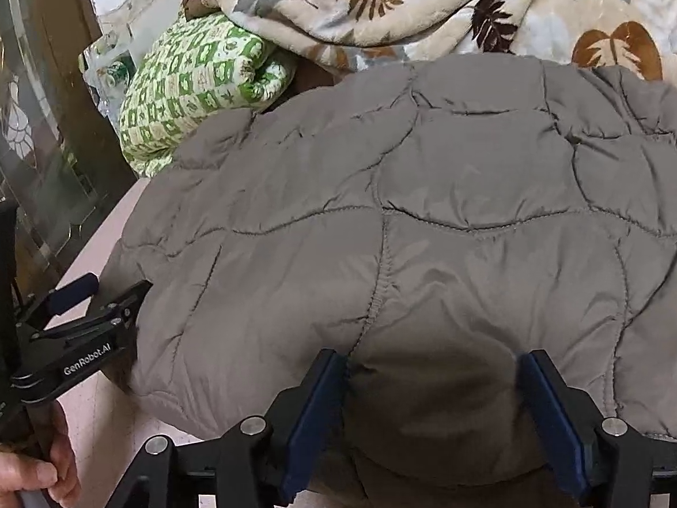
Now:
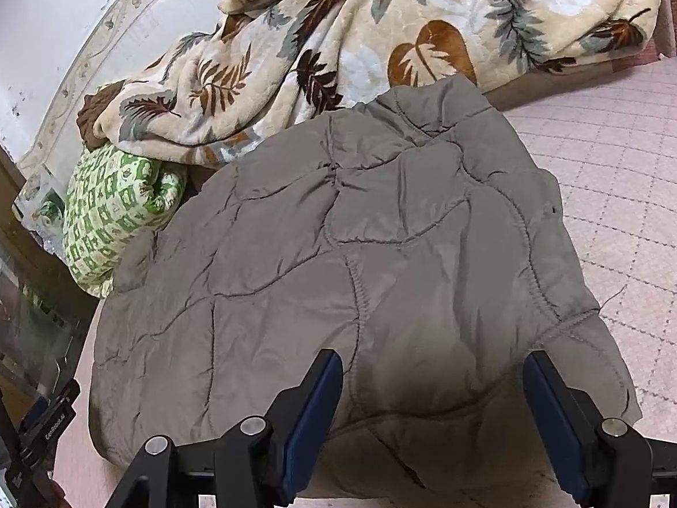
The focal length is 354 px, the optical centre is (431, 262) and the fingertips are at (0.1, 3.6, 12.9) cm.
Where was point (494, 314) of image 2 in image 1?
out of view
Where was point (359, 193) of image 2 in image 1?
[607, 159]
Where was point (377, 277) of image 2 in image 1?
[642, 267]
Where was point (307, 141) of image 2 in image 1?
[514, 75]
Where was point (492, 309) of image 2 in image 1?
out of view
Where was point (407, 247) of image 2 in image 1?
[666, 242]
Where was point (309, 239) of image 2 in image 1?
[561, 188]
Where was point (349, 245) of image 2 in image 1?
[606, 215]
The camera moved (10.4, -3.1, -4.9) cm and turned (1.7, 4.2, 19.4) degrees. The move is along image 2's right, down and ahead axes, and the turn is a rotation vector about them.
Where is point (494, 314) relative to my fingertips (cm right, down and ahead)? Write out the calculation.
In image 1: out of view, so can't triangulate
Depth ≈ 14.8 cm
Right of the camera = (x - centre x) · depth / focal length = (494 - 431) · 14.8 / 354 = 2.6 cm
Down from the camera = (y - centre y) · depth / focal length = (314 - 262) · 14.8 / 354 = 2.2 cm
From the fingertips = (right, down, depth) - fingertips = (2.6, 2.2, 14.8) - (0.1, 3.6, 12.9) = (2.5, -1.4, 1.9) cm
If I closed now, would that point be between the fingertips? no
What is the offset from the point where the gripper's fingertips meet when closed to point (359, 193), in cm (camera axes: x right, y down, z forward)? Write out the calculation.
In image 1: (607, 159)
Lens distortion: too large to triangulate
Depth ≈ 22.2 cm
Right of the camera ≈ -4.7 cm
Down from the camera ≈ -4.4 cm
From the fingertips = (right, down, depth) - fingertips = (-4.7, -4.4, 22.2) - (0.1, 3.6, 12.9) = (-4.8, -8.0, 9.3) cm
If I closed now, would that point be between the fingertips? no
